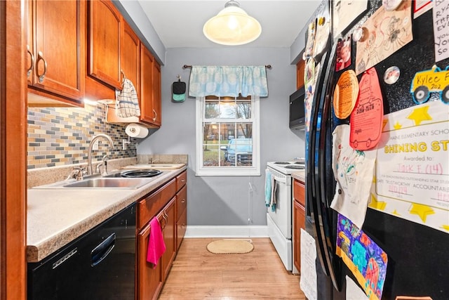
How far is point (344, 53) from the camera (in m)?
0.682
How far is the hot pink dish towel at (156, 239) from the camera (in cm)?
150.5
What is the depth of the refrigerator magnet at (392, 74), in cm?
49.5
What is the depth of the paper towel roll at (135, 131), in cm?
244.7
